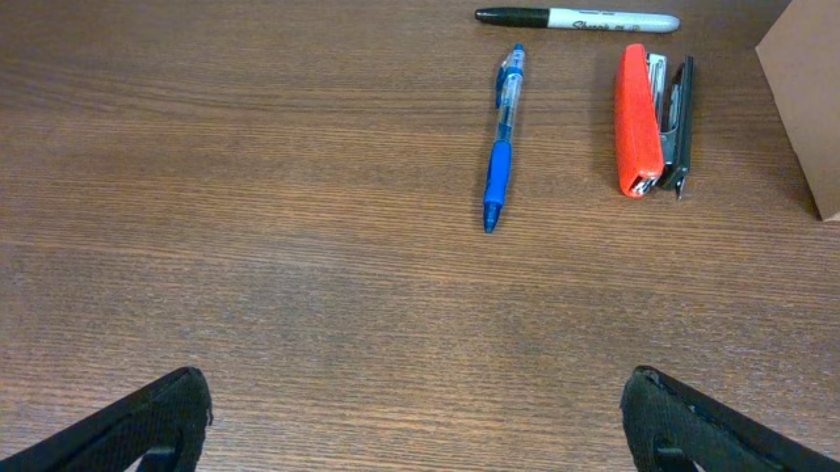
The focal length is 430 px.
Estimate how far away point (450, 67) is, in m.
0.287
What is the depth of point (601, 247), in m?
0.221
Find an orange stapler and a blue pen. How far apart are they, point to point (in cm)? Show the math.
Orange stapler: at (651, 131), depth ≈ 22.6 cm
Blue pen: at (508, 79), depth ≈ 26.7 cm
Gap across the image ≈ 8.0 cm
Depth gap = 26.7 - 22.6 = 4.1 cm
Distance = sqrt(gap across the image^2 + depth gap^2) = sqrt(8.0^2 + 4.1^2) = 9.0 cm
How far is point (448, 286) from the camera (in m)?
0.216
